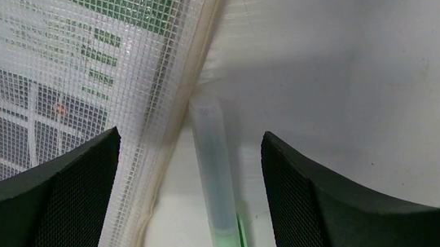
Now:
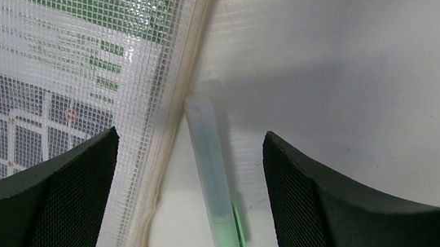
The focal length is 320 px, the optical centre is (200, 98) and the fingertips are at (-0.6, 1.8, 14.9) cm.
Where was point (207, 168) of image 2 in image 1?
[211, 177]
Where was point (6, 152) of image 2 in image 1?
out of view
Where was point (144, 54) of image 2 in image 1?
[144, 46]
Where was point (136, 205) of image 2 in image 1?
[131, 209]
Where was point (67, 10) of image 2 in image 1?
out of view
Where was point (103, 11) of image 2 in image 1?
out of view
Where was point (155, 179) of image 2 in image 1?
[153, 183]
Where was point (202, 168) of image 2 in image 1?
[206, 176]
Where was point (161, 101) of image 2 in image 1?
[163, 100]
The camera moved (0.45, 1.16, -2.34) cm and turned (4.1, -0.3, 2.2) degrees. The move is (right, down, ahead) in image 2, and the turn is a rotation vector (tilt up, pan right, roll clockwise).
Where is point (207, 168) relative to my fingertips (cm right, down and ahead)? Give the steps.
Match in image 1: (211, 177)
Lens distortion: small
Corrected for the turn = (211, 177) rotated by (-4.1, 0.3, -2.2) degrees = (216, 201)
Disparity in y = 201 - 168 = 33 px
Pixels from centre = 201 - 98 = 103 px
Depth = (focal length * move down - pixels from centre * move ahead) / disparity = (320 * 1.16 - 103 * (-2.34)) / 33 = (371.2 - (-241.02)) / 33 = 612.22 / 33 = 18.6 cm
Right of the camera = (x - centre x) * depth / focal length = (207 - 200) * 18.6 / 320 = 0.4 cm
Down from the camera = (y - centre y) * depth / focal length = (168 - 98) * 18.6 / 320 = 4.1 cm
Offset = (right, down, depth) - fingertips = (0.4, 4.1, 18.6) - (-0.6, 1.8, 14.9) = (1.0, 2.3, 3.7) cm
Would the fingertips close on that exact spot? no
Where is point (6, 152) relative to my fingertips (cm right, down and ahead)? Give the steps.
Match in image 1: out of view, so can't triangulate
Depth by eye ≈ 22.4 cm
Right of the camera ≈ -13.8 cm
Down from the camera ≈ 3.9 cm
Offset = (right, down, depth) - fingertips = (-13.8, 3.9, 22.4) - (-0.6, 1.8, 14.9) = (-13.2, 2.1, 7.5) cm
Would the fingertips close on that exact spot? no
